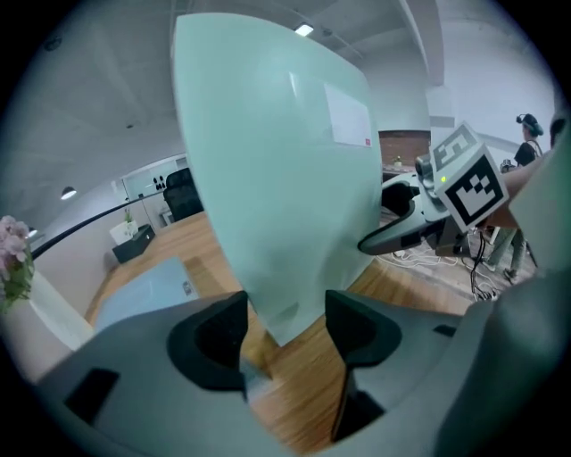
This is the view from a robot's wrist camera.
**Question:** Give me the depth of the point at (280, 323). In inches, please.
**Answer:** It's about 4.8 in away.

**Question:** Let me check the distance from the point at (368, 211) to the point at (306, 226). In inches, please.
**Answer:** The distance is about 4.4 in.

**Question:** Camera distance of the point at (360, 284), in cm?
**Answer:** Roughly 20.1 cm from the viewpoint.

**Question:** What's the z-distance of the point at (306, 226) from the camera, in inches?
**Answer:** That's 4.3 in.

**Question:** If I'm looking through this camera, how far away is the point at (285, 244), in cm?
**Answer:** About 10.5 cm from the camera.

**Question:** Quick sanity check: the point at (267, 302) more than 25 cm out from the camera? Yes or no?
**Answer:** No.

